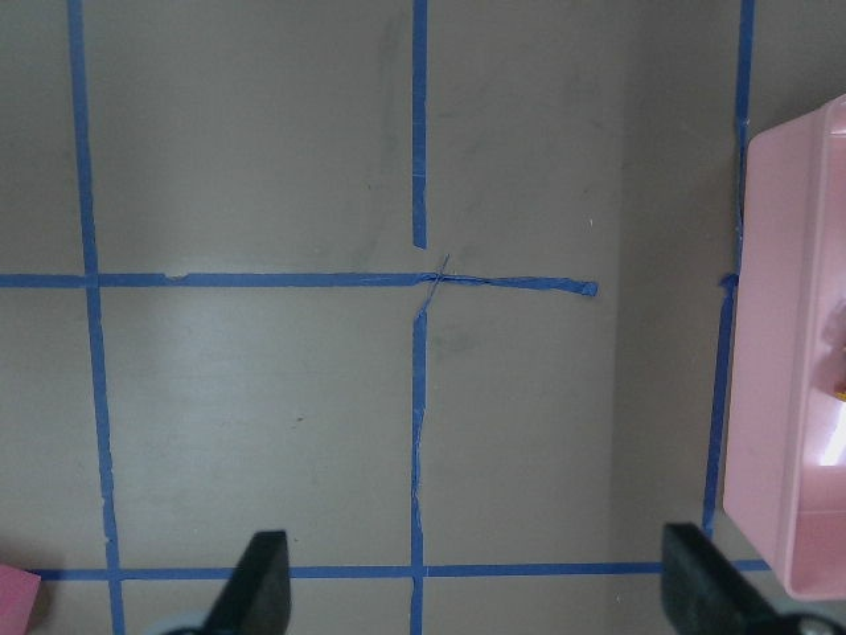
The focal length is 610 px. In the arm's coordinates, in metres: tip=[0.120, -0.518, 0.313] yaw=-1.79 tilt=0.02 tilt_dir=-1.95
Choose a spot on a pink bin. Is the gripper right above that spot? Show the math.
Pink bin: pixel (785, 459)
Spot straight below the gripper: (434, 354)
Error right in the image ≈ 0.227 m
Error up in the image ≈ -0.062 m
Image right, in the arm's axes = (cos(yaw), sin(yaw)) = (cos(-1.79), sin(-1.79)) = (-0.217, -0.976)
Image up, in the arm's axes = (-sin(yaw), cos(yaw)) = (0.976, -0.217)
Move = error right × image right + error up × image up = 0.227 × (-0.217, -0.976) + (-0.062) × (0.976, -0.217) = (-0.110, -0.208) m
New position = tip + move = (0.120, -0.518) + (-0.110, -0.208) = (0.010, -0.726) m
Length of the move = √((-0.110)² + (-0.208)²) = 0.235 m
Lined up (within 0.02 m)? 0.235 ≥ 0.02, so no
